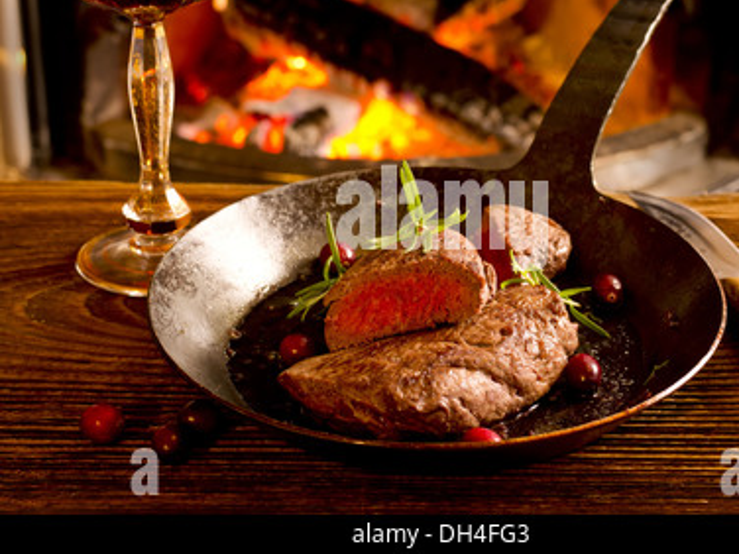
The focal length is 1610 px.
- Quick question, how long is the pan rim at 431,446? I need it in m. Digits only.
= 0.202
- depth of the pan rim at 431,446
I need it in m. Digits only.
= 0.600
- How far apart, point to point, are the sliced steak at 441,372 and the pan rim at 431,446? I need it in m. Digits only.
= 0.055
